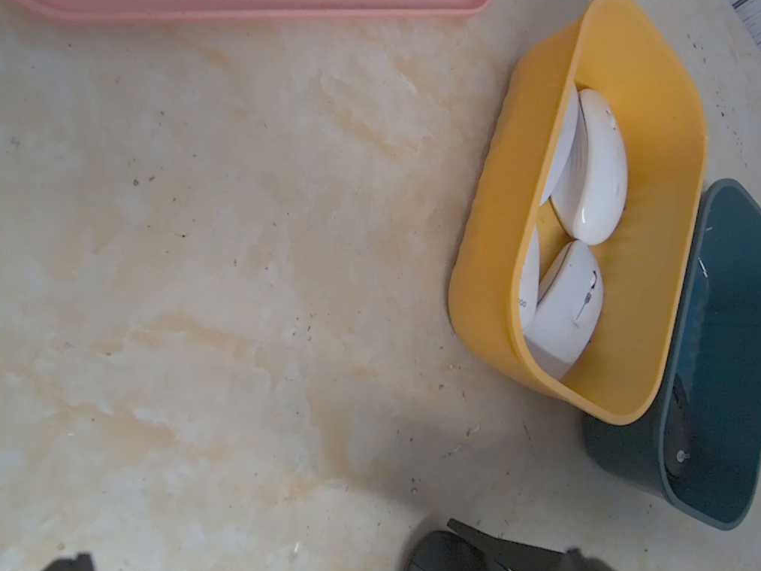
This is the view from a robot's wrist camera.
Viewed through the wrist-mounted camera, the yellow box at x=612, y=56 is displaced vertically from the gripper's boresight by 6.2 cm up.
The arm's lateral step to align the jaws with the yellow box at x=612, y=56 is 20.9 cm right.
